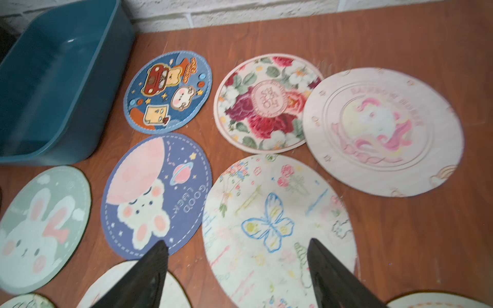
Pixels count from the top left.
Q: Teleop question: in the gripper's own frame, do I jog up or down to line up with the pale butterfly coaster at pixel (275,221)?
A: Down
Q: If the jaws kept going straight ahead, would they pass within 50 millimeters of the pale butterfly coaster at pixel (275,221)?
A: No
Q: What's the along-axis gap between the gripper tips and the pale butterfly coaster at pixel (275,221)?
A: Approx. 9.1 centimeters
